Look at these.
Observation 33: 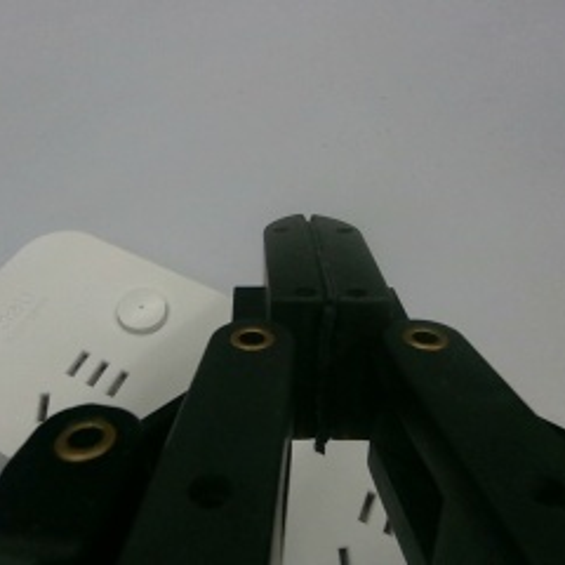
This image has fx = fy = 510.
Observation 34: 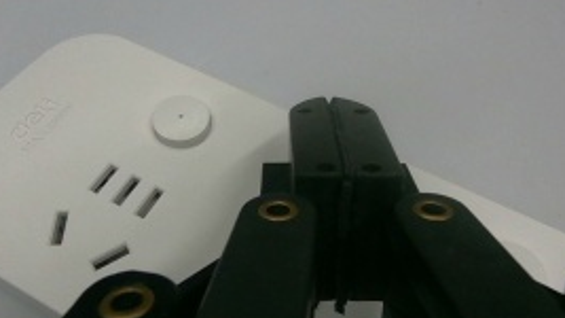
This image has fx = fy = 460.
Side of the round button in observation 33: left.
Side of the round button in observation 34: left.
